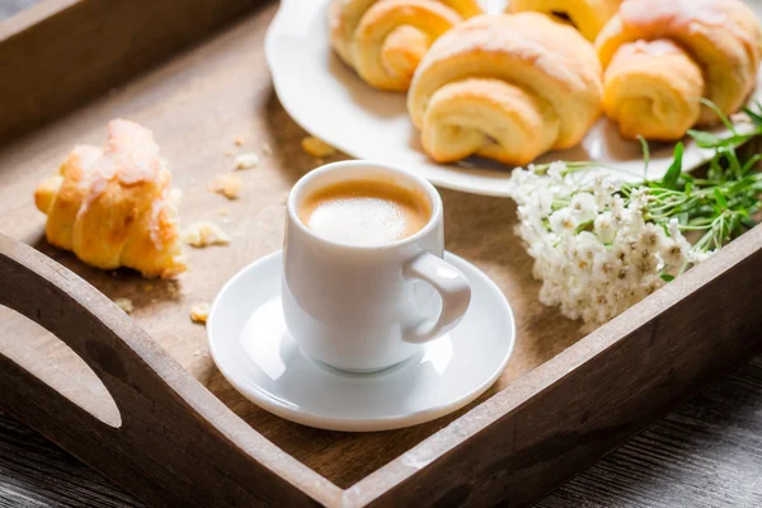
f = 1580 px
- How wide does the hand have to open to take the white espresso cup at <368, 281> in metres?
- 0.062 m.
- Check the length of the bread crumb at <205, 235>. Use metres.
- 0.021 m.
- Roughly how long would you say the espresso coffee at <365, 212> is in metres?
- 0.050 m.
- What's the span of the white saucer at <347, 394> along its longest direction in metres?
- 0.113 m.
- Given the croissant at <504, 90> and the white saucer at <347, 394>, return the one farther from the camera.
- The croissant.
